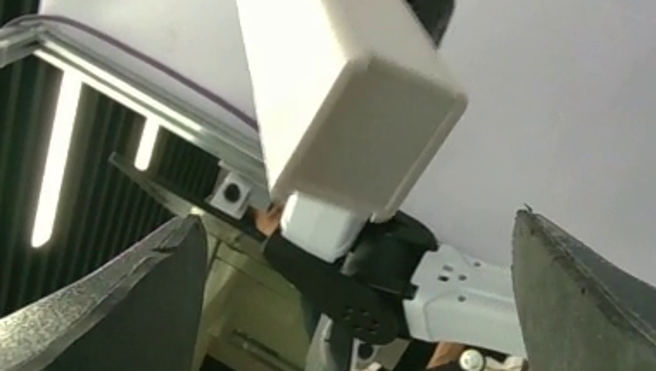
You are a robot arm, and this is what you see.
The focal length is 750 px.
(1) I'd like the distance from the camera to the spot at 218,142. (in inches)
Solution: 37.1 in
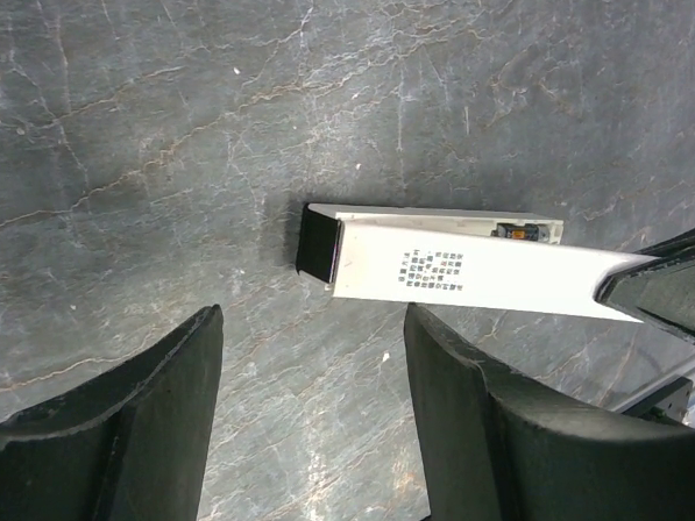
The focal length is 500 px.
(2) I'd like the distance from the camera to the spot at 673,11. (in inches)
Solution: 12.6 in
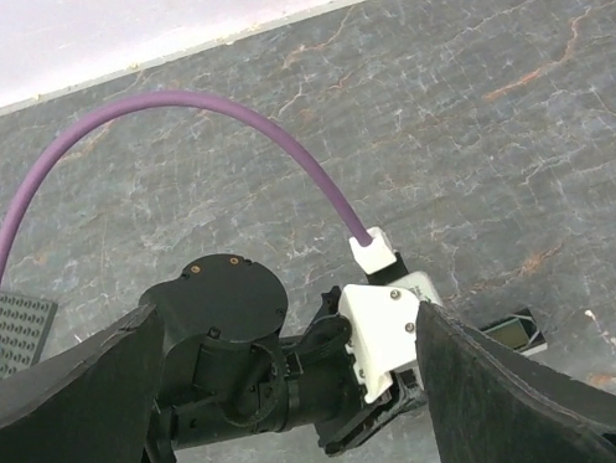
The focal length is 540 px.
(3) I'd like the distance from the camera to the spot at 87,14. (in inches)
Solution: 27.4 in
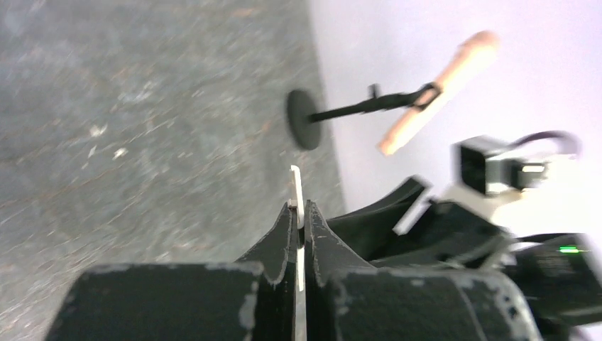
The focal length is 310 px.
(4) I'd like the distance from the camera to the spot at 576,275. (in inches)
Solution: 8.9 in
